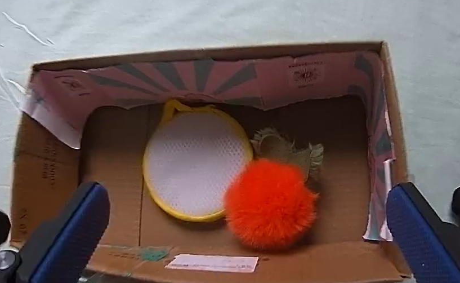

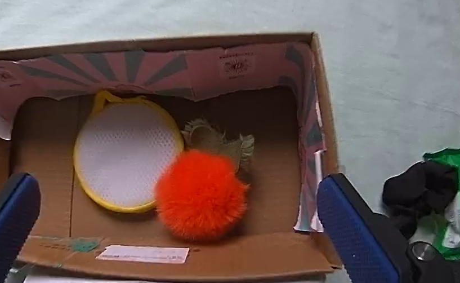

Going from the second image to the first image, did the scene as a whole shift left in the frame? no
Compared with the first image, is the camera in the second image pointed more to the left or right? right
